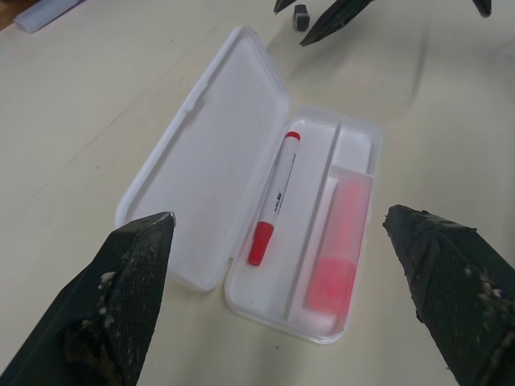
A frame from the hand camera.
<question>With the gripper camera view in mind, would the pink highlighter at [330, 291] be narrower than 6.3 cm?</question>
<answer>yep</answer>
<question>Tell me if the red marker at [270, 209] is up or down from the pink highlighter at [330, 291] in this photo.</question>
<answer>up</answer>
